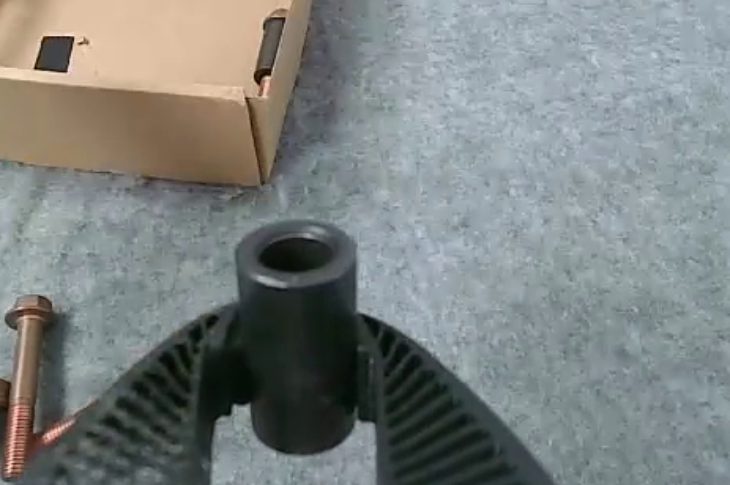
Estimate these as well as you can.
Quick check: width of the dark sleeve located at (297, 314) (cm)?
approximately 2.0 centimeters
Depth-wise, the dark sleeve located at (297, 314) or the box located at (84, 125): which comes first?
the dark sleeve
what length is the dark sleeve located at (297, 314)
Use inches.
approximately 1.7 inches
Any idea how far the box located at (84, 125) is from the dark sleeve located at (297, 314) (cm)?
approximately 23.4 centimeters
